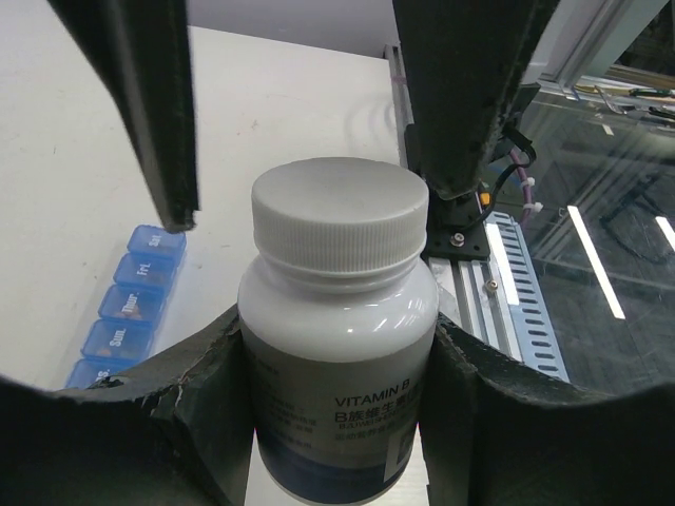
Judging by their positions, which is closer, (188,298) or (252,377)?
(252,377)

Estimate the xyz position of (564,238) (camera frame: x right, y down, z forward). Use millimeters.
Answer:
(245, -20, 443)

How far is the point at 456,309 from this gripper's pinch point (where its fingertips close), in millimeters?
240

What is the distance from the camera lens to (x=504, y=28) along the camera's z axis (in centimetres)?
8.3

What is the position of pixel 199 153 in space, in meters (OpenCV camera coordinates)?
(-0.141, -0.106, 0.422)

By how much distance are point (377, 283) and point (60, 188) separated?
1.262 feet

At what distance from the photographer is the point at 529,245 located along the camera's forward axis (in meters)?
0.427

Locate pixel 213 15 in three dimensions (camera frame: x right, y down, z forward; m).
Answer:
(-0.182, -0.355, 0.600)

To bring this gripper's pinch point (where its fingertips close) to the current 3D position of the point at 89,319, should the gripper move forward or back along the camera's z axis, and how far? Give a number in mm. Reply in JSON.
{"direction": "forward", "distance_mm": 150}

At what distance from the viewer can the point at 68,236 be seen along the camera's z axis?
1.106ft

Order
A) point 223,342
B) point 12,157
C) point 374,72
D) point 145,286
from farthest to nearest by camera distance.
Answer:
1. point 374,72
2. point 12,157
3. point 145,286
4. point 223,342

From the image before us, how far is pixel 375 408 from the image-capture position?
0.314 feet

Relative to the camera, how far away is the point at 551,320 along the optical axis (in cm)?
37.4

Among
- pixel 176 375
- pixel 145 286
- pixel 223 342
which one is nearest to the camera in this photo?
pixel 176 375

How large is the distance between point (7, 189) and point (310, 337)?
0.396 meters

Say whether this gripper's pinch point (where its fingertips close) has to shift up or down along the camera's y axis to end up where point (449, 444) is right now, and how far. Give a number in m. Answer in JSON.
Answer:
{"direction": "down", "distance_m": 0.024}

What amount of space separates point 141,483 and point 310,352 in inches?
1.45

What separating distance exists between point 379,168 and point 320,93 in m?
0.465

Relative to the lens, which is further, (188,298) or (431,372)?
(188,298)

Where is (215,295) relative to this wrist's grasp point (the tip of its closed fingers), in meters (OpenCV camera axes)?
(-0.097, 0.013, 0.179)

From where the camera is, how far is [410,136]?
1.578 ft

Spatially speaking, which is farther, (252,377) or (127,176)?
(127,176)

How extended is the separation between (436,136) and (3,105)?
49.1cm

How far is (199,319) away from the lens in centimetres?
31.4

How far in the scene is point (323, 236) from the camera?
7.8cm

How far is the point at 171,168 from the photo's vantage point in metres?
0.068

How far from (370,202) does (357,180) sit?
0.011 m
